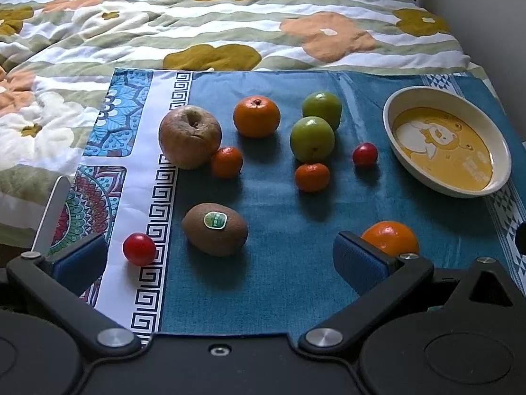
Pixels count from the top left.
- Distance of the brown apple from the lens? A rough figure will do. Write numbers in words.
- Thirty-seven centimetres.
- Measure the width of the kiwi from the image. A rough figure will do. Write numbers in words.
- Six centimetres.
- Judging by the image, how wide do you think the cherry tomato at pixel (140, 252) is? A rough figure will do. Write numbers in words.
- Three centimetres.
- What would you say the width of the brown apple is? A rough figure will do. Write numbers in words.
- Seven centimetres.
